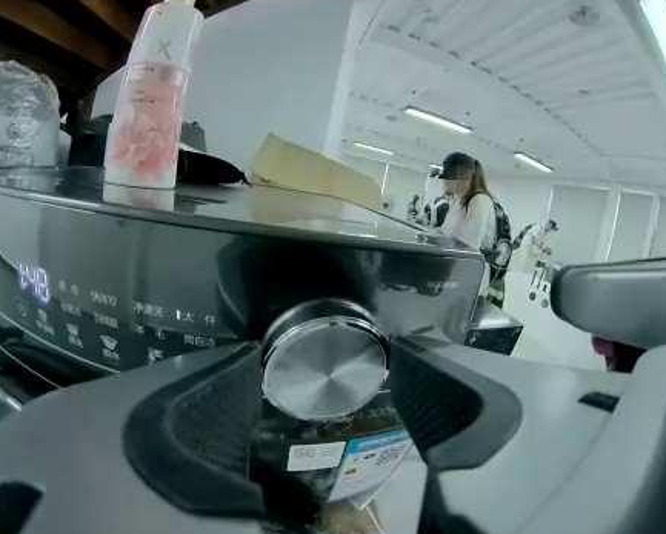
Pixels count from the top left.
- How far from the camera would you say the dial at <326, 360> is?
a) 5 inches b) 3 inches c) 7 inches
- a
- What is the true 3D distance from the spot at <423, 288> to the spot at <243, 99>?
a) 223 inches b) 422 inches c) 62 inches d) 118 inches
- c
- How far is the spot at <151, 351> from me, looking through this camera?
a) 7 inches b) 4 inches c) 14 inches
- b
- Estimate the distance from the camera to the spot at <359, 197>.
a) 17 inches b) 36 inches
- b
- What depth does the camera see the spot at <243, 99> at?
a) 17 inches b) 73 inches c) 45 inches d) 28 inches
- c
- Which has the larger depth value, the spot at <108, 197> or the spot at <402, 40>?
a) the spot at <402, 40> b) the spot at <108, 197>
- a
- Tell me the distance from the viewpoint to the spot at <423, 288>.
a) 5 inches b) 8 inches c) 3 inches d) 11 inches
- a
